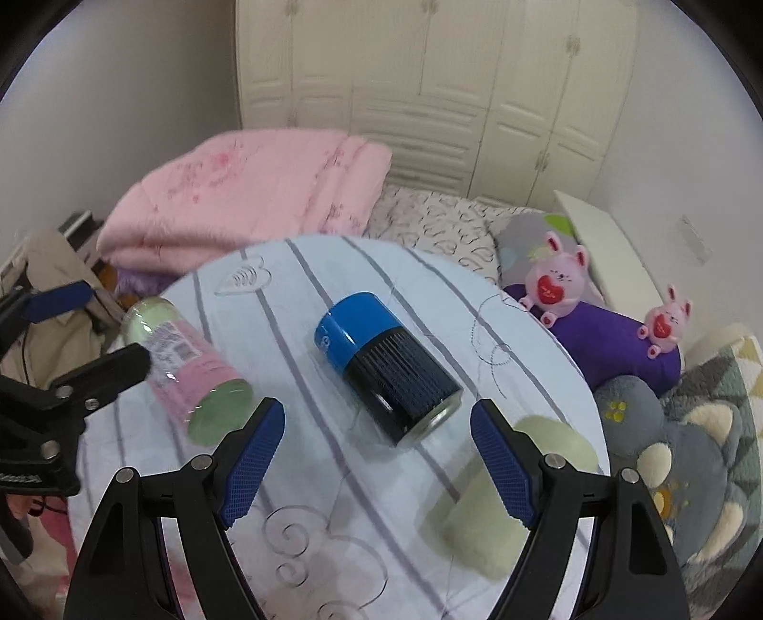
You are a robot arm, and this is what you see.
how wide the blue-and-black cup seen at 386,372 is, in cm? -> 5.7 centimetres.
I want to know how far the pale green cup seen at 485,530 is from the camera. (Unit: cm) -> 13.0 centimetres.
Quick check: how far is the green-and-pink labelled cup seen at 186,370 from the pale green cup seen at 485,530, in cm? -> 21.5 centimetres.
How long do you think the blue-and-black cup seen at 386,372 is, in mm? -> 115 millimetres.
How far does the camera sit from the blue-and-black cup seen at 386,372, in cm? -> 18.9 centimetres.
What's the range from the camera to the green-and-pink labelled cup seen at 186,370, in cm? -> 17.2 centimetres.
